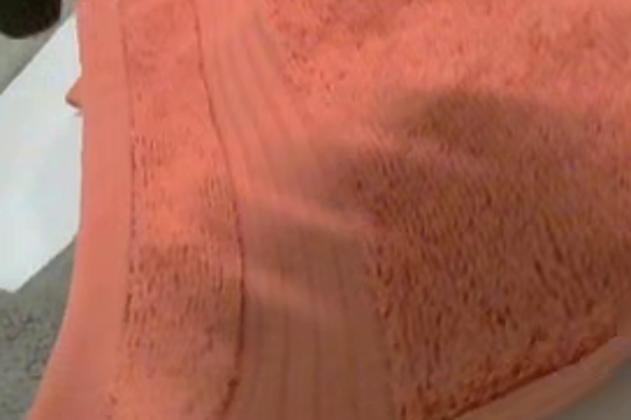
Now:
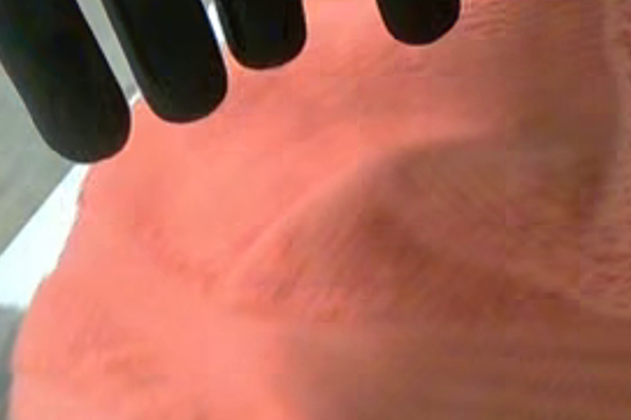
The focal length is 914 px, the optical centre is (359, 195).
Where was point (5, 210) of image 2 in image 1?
out of view
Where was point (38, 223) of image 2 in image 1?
out of view
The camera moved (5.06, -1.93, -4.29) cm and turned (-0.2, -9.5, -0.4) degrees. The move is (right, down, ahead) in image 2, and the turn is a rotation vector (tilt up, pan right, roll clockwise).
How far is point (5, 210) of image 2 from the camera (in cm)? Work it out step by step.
Same point in image 1: out of view, so can't triangulate
Depth by eye ≈ 63.4 cm
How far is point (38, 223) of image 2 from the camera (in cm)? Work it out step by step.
Same point in image 1: out of view, so can't triangulate
Depth by eye ≈ 61.0 cm
